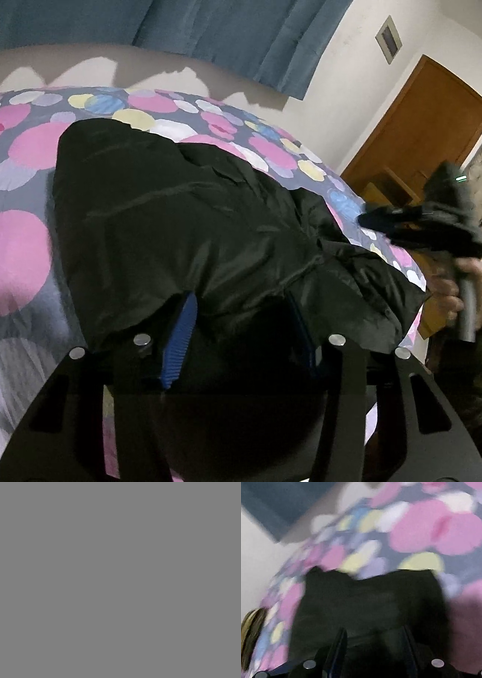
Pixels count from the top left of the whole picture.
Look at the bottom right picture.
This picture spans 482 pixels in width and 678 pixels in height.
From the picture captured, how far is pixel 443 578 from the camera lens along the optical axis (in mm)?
245

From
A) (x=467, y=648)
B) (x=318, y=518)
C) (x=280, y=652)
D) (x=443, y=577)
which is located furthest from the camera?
(x=318, y=518)

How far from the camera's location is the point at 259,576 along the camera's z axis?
1292mm

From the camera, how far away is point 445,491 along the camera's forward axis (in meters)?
0.352

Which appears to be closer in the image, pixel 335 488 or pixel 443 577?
pixel 443 577

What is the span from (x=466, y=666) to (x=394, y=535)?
326mm

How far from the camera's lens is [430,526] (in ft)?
1.072

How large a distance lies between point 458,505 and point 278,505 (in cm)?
79.5

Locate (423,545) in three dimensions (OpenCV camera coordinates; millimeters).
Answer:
(121, -69, 314)

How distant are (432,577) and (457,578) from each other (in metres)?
0.043

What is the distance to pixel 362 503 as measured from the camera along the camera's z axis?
0.648 meters

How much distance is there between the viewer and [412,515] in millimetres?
388

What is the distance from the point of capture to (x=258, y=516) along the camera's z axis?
0.781 m

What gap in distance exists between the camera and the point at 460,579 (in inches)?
8.73

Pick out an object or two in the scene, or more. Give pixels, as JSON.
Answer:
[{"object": "jacket", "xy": [371, 603]}]

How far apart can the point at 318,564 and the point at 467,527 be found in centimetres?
52.1

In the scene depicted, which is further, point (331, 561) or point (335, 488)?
point (335, 488)

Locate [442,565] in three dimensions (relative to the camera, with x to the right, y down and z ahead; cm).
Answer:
(13.5, -2.6, 25.8)
